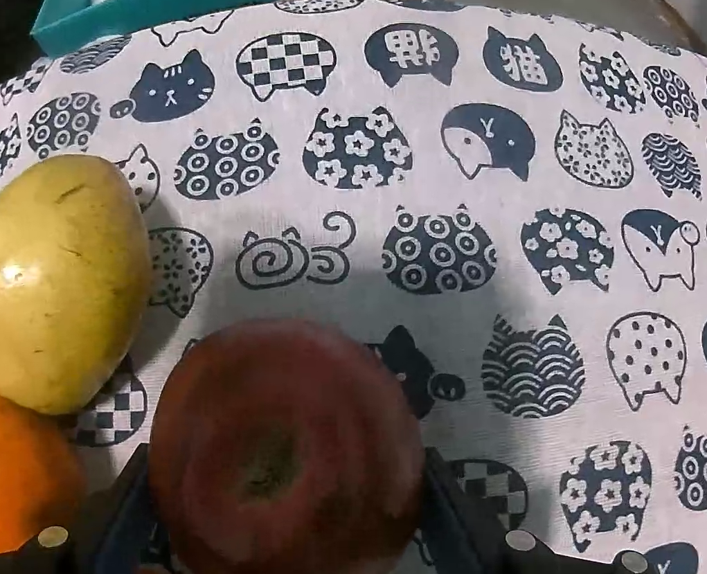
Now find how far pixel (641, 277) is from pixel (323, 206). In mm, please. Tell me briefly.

The straight-line distance between pixel (323, 206) and pixel (641, 277) is 127 mm.

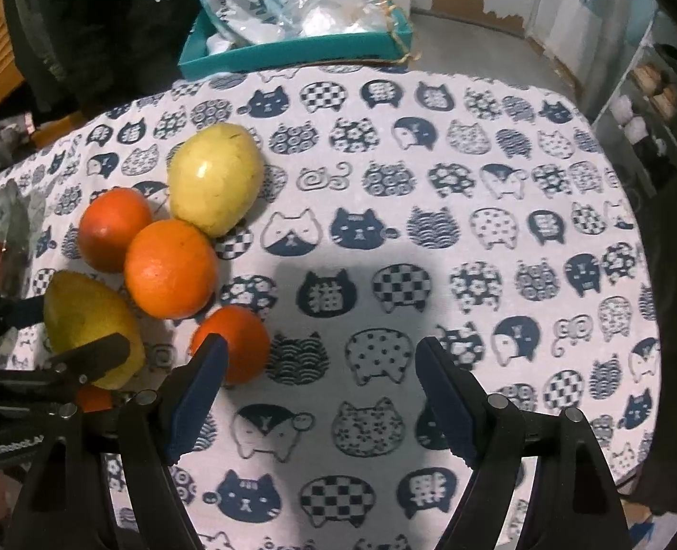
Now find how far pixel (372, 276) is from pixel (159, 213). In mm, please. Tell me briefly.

The straight-line distance between pixel (159, 213) and pixel (372, 276) is 175 mm.

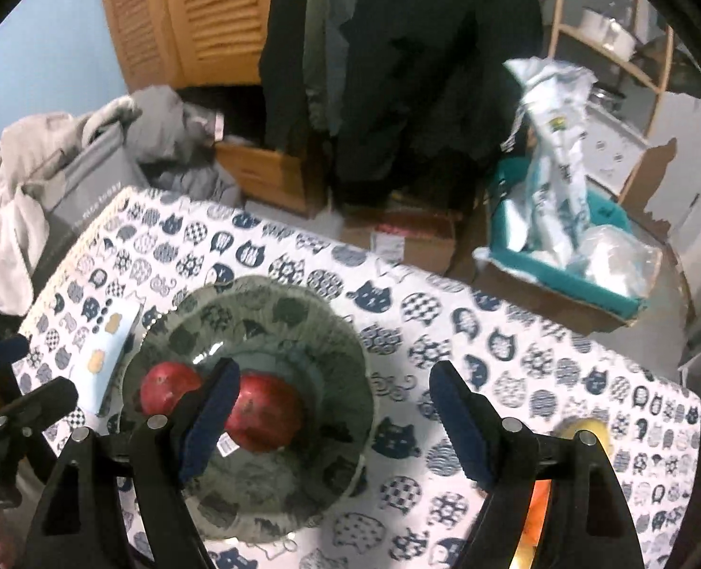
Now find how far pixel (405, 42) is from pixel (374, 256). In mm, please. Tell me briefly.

The straight-line distance between pixel (374, 256) and pixel (405, 42) is 299 mm.

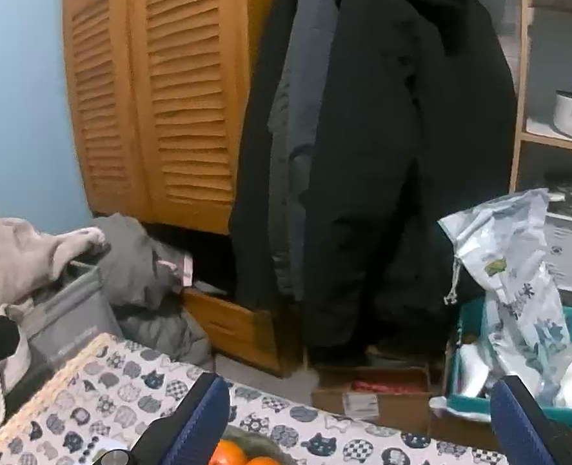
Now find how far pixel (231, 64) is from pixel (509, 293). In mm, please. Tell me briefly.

The straight-line distance between pixel (509, 293) and pixel (231, 64) is 663 mm.

